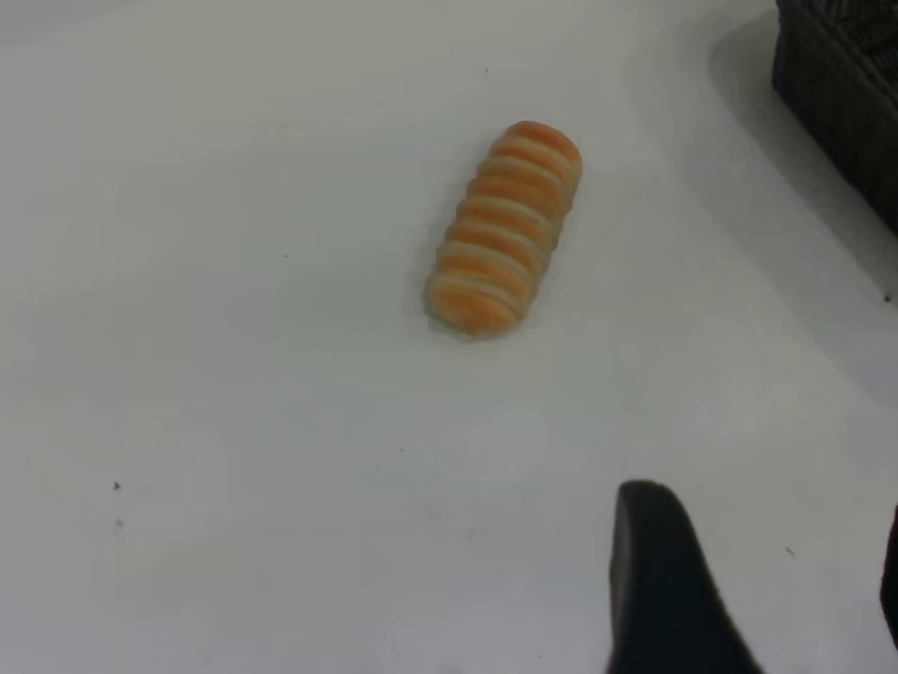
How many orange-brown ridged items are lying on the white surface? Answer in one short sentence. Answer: There is one orange-brown ridged item on the white surface.
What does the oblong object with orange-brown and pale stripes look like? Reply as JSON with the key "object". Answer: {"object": "bread roll"}
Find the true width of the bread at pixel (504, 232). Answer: 6.4 cm
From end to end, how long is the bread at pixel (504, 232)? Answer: 14.1 cm
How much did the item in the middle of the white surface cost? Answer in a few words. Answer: Can't tell from the photo.
